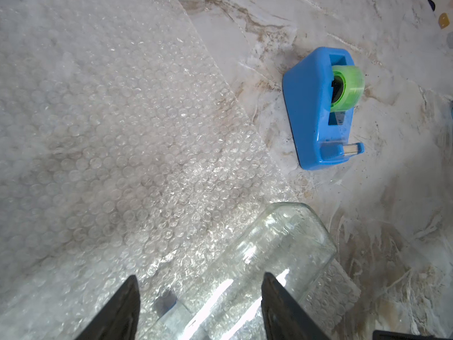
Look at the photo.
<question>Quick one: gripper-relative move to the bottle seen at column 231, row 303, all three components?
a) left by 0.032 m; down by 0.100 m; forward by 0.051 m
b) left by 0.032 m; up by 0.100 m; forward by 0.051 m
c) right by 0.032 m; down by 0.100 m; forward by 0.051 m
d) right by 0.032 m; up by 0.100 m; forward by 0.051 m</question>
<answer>c</answer>
